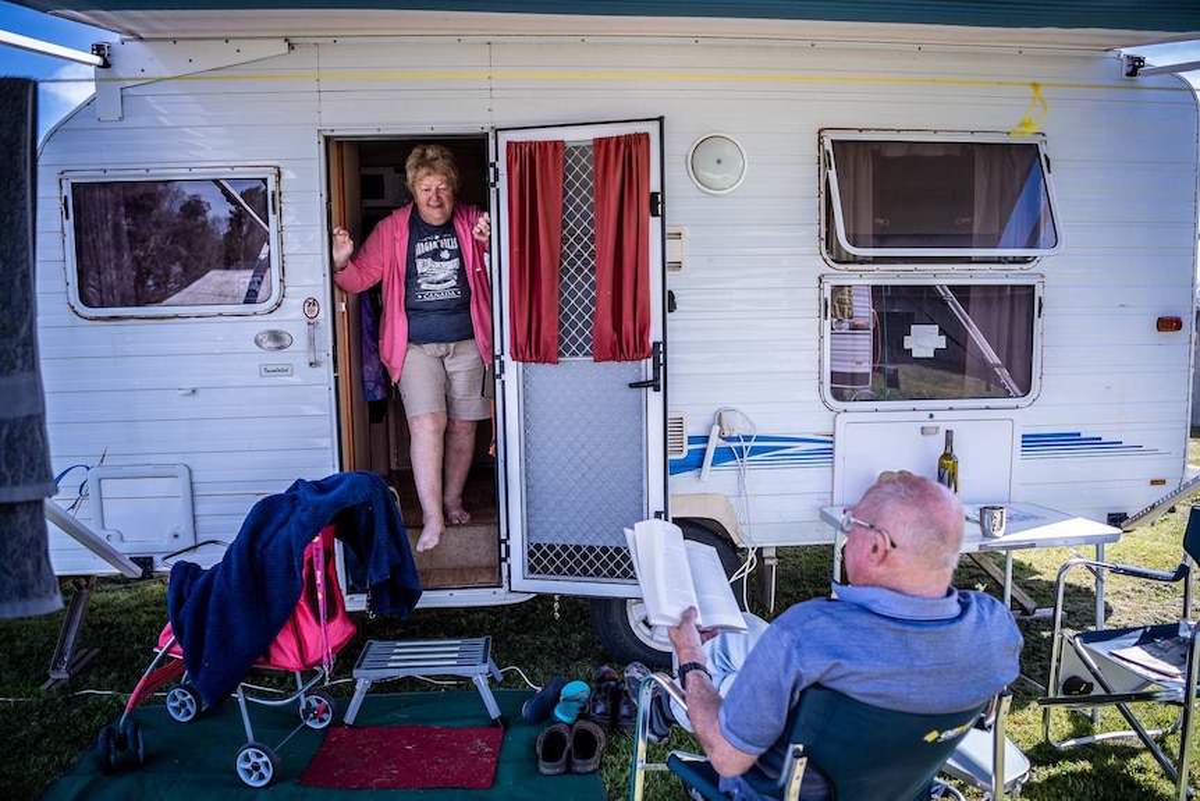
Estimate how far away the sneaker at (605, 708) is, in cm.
357.4
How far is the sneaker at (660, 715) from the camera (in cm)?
328.7
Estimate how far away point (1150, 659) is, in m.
3.15
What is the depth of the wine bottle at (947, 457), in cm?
409.4
